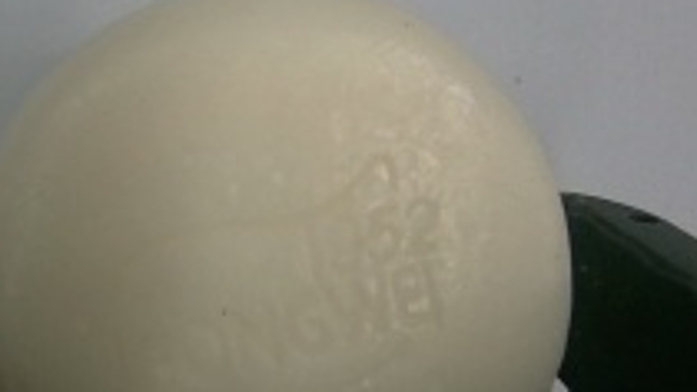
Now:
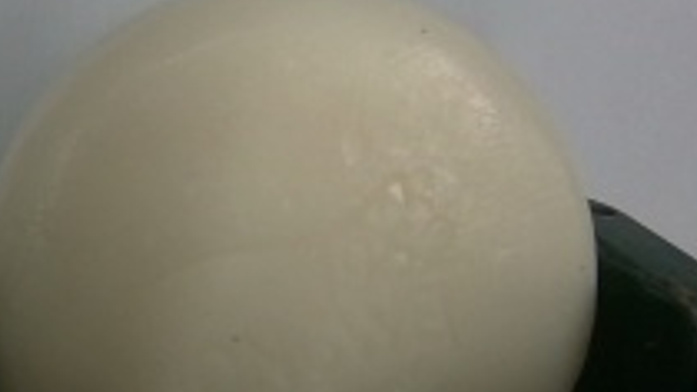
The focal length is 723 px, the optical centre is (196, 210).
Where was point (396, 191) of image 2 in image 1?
moved
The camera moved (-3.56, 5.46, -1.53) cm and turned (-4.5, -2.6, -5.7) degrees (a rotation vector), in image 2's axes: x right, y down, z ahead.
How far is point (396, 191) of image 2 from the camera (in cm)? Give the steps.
Same point in image 1: it moved, so can't triangulate
Estimated depth ~ 6.8 cm
